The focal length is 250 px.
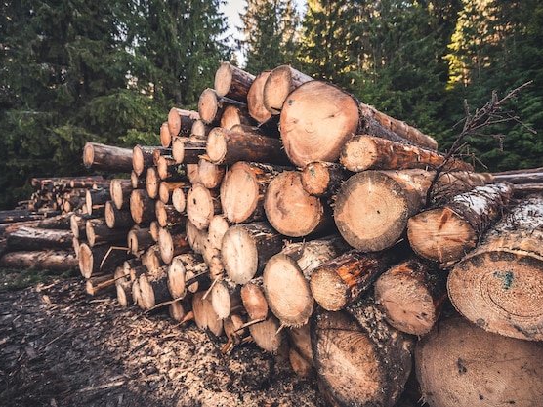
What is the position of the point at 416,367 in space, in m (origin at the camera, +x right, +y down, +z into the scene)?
(0.89, 1.00, 1.50)

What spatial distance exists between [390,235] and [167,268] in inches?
101

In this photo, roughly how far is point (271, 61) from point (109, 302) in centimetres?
1127

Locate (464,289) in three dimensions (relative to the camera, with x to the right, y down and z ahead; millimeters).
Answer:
(968, 430, 1219)

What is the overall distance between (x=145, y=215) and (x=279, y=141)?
79.4 inches

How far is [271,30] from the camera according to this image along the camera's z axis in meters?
12.6

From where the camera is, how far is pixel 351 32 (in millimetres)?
10309

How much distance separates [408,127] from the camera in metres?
3.62

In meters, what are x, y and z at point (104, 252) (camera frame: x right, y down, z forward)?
(-2.35, 0.69, 3.65)

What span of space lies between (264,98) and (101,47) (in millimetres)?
8803

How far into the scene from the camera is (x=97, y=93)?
343 inches

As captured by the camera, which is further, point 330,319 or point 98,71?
point 98,71

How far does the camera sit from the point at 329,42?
10018 millimetres

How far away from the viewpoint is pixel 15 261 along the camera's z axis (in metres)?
4.82

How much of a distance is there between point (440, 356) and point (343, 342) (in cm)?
55

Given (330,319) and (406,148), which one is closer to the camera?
(330,319)

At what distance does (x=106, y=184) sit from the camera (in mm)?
4639

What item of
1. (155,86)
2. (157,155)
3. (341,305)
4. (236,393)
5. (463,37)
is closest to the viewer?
(341,305)

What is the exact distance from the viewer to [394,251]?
6.07 feet

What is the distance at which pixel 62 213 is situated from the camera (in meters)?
6.00

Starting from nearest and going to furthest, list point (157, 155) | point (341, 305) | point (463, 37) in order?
point (341, 305) → point (157, 155) → point (463, 37)

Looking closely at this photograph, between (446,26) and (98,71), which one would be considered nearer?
(98,71)

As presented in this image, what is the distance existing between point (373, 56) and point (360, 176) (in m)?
12.4
